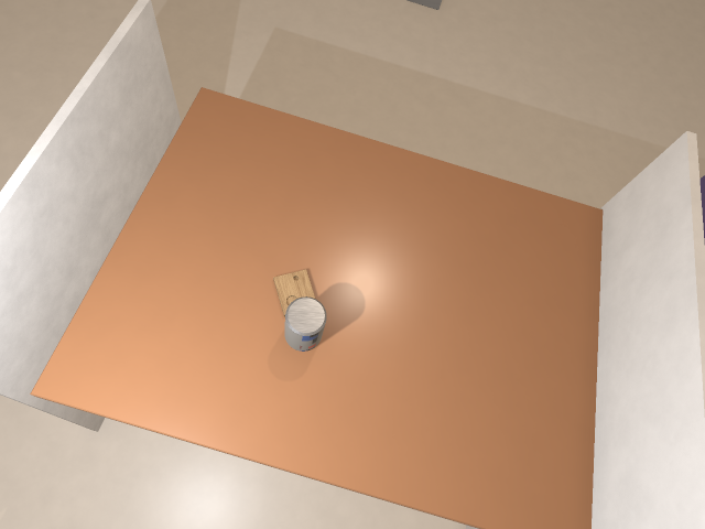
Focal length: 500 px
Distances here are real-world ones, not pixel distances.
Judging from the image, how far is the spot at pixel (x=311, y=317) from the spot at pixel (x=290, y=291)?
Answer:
About 13.9 centimeters
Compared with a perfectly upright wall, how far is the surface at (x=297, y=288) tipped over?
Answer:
About 90°
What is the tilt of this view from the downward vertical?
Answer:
About 27°
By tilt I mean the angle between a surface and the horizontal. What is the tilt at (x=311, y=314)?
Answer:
About 0°
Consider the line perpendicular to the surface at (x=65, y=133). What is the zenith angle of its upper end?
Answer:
About 90°
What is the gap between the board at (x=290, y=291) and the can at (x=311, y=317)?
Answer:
About 0.7 centimeters
